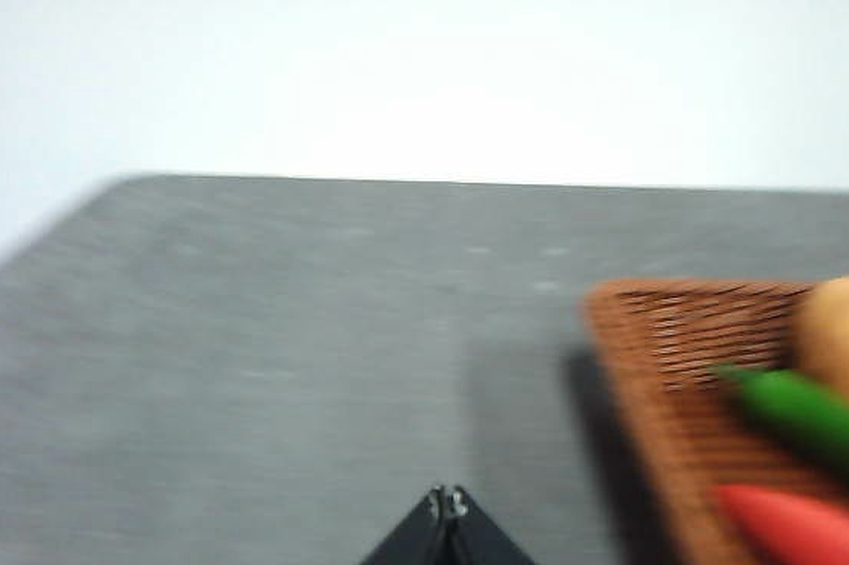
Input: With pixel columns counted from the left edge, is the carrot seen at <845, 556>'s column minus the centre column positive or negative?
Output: positive
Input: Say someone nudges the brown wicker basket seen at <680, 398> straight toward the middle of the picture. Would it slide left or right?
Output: left
